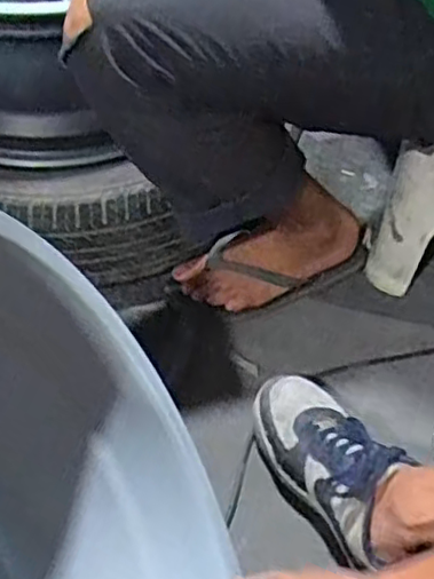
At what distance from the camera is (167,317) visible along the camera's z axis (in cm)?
86.2

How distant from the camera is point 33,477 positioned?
590 millimetres

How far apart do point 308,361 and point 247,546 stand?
0.765ft

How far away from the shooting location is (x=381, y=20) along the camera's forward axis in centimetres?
60.1

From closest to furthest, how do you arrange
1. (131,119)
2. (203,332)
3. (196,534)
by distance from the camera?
(196,534)
(131,119)
(203,332)

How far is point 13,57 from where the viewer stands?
750mm

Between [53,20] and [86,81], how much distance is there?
11.5cm

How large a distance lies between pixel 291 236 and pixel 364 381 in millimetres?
187

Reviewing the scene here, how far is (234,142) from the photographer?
26.84 inches

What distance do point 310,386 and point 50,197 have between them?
34.7 centimetres

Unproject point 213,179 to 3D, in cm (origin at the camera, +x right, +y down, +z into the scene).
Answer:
(-0.3, -10.7, 70.5)

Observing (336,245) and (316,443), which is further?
(336,245)

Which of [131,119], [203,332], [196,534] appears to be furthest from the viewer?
[203,332]

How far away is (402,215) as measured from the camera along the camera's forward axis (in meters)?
0.83

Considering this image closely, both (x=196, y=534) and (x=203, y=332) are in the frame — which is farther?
(x=203, y=332)

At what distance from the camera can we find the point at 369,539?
2.044ft

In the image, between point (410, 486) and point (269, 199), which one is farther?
point (269, 199)

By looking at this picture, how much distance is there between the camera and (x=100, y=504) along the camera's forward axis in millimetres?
585

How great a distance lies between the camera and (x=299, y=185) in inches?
31.69

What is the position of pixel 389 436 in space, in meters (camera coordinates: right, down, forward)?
(0.181, 0.154, 0.785)

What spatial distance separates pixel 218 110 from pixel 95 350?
24.1 cm

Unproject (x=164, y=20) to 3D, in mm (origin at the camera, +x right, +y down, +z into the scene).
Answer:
(-42, -218, 581)

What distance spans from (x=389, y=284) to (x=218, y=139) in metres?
0.33
